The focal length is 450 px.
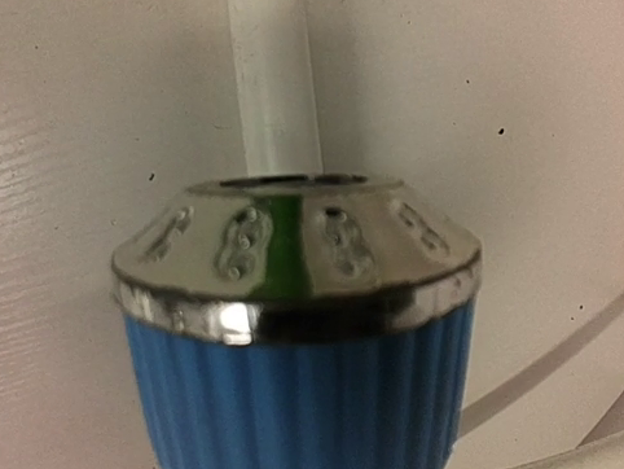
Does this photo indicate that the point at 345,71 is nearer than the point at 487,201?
Yes

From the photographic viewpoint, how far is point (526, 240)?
10.22 inches

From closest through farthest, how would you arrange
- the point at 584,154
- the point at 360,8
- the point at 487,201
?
the point at 360,8 < the point at 487,201 < the point at 584,154

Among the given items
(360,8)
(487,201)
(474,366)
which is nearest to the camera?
(360,8)

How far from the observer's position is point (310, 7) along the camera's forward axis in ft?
0.524

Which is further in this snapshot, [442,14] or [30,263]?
[442,14]

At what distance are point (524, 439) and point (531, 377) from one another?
0.071 metres

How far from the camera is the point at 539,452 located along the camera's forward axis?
13.83 inches

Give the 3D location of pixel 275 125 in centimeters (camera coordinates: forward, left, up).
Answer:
(14.6, 1.2, 3.7)

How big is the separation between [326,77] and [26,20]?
0.374 feet

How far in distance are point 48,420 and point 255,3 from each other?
6.69 inches

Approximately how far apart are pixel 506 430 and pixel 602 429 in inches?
10.45

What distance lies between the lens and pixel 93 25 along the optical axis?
0.123 m

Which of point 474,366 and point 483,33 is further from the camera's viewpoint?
point 474,366

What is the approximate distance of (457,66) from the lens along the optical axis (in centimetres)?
20.4

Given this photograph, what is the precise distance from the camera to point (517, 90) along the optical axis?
231 mm

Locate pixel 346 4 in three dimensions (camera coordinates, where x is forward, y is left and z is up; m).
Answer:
(0.167, -0.014, 0.094)

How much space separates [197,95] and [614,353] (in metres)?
0.487

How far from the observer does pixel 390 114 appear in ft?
0.618

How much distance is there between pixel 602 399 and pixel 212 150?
20.02 inches

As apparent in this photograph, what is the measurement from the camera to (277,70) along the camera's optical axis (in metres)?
0.142

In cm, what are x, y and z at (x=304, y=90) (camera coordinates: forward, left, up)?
(14.8, 0.2, 5.0)

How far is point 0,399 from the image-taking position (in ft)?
0.422
